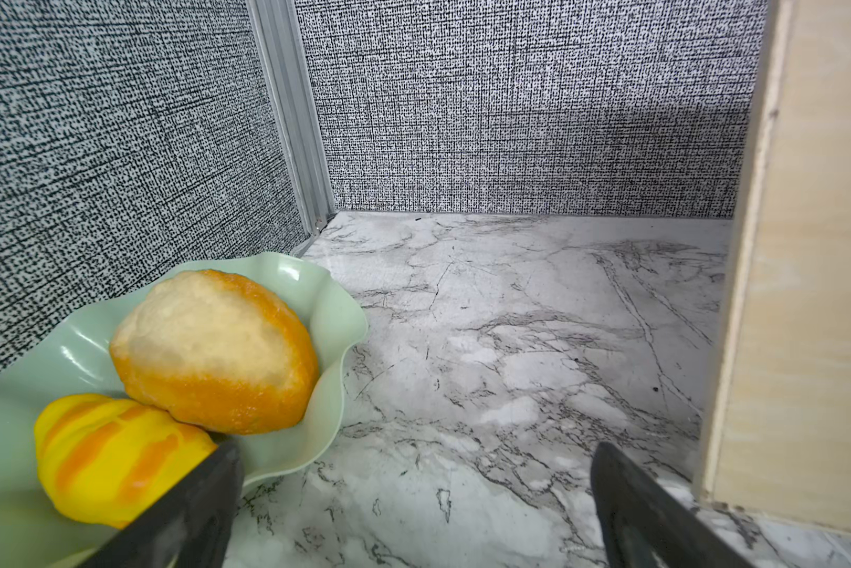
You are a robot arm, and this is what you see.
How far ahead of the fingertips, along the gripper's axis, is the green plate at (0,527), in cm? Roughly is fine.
3 cm.

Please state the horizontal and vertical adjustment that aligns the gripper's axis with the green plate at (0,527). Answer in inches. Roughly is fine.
7 in to the left, 3 in down.

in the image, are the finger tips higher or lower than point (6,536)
Higher.

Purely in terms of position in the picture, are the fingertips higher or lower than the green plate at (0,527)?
Higher.

